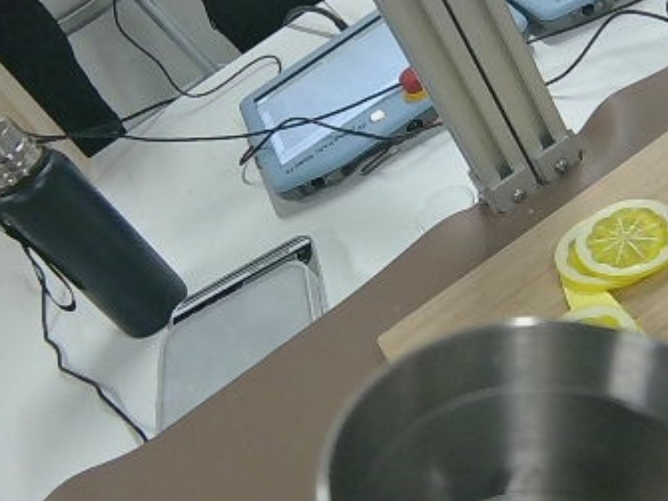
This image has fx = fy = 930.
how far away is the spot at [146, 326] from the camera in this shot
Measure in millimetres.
884

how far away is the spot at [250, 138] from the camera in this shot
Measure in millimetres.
1015

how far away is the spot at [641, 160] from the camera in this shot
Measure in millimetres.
524

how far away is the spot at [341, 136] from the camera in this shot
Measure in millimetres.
894

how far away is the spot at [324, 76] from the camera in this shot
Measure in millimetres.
999

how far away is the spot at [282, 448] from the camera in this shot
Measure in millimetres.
546

